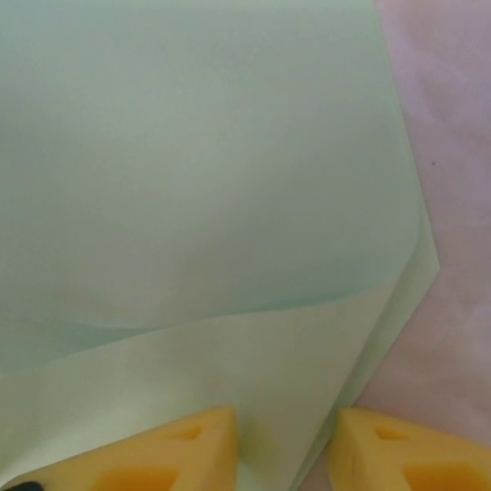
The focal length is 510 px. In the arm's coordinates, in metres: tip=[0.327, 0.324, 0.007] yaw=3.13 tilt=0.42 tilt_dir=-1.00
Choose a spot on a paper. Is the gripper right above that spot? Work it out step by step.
Paper: at (161, 159)
Spot straight below the gripper: (291, 430)
Gap right in the image ≈ -0.024 m
Gap up in the image ≈ 0.050 m
Image right, in the arm's axes = (cos(yaw), sin(yaw)) = (cos(3.13), sin(3.13)) = (-1.000, 0.012)
Image up, in the arm's axes = (-sin(yaw), cos(yaw)) = (-0.012, -1.000)
Move = gap right × image right + gap up × image up = -0.024 × (-1.000, 0.012) + 0.050 × (-0.012, -1.000) = (0.023, -0.050) m
New position = tip + move = (0.327, 0.324) + (0.023, -0.050) = (0.350, 0.274) m
Length of the move = √(0.023² + (-0.050)²) = 0.055 m
Lined up (within 0.02 m)? 0.055 ≥ 0.02, so no
